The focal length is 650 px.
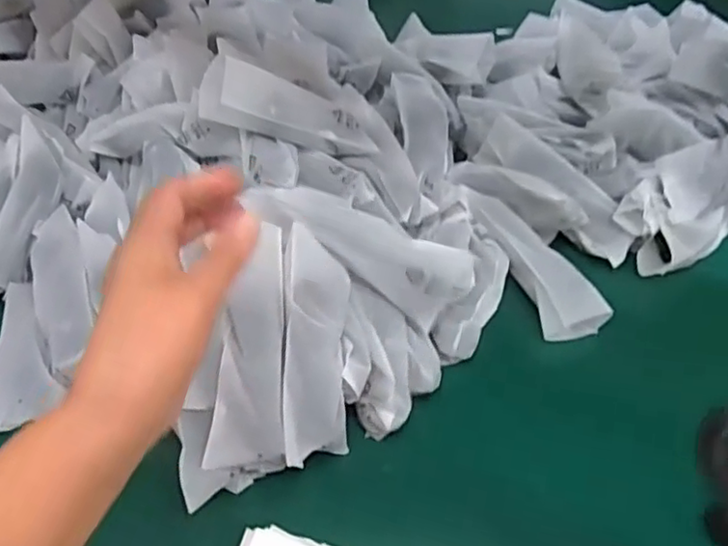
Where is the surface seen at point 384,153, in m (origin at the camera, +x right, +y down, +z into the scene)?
(0.017, -0.099, 0.546)

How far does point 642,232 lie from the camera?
20.24 inches

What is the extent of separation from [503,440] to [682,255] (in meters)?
0.20

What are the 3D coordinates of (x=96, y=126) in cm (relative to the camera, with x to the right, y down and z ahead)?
(-21.9, -12.0, 52.0)

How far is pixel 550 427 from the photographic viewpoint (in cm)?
49.1

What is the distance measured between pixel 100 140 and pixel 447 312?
31.0 cm

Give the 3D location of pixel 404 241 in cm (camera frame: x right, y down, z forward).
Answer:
(2.7, -2.1, 43.6)

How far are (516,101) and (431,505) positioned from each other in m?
0.34

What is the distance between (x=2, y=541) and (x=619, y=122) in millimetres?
501

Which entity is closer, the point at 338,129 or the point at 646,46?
the point at 338,129

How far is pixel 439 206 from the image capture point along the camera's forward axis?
21.33 inches

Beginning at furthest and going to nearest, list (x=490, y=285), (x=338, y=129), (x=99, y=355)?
(x=338, y=129) > (x=490, y=285) > (x=99, y=355)

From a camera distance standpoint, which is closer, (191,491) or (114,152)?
(191,491)

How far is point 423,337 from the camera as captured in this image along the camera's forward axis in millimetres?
458

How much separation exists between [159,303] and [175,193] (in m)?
0.07

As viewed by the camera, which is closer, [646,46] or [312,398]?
[312,398]

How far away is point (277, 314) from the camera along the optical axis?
41.5 cm

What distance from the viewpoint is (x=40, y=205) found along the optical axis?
0.50 metres

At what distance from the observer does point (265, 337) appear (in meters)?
0.41

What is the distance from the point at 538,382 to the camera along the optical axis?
0.49 m

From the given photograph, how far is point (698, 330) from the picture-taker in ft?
1.75

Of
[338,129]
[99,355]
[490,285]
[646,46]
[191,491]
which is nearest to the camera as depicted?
[99,355]

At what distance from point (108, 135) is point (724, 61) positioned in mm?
520
